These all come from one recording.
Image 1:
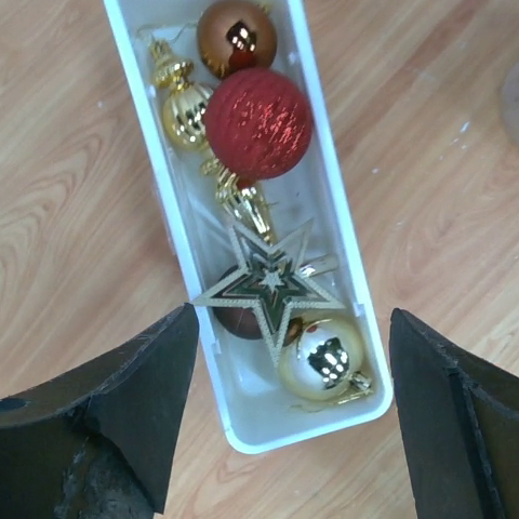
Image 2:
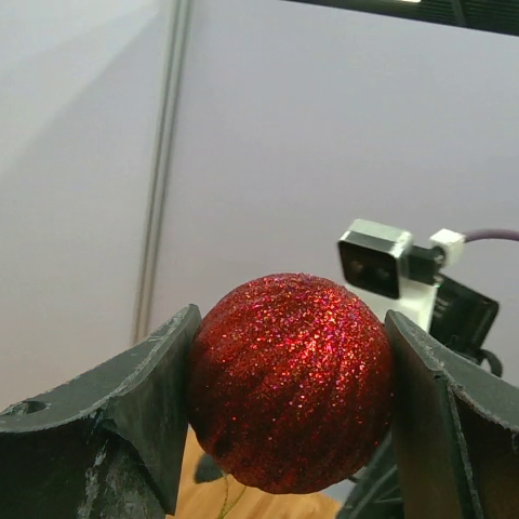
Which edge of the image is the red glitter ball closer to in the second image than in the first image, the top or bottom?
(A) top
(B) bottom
(B)
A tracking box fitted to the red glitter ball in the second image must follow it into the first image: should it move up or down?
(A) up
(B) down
(A)
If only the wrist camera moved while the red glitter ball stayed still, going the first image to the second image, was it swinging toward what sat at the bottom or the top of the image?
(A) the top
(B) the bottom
(A)
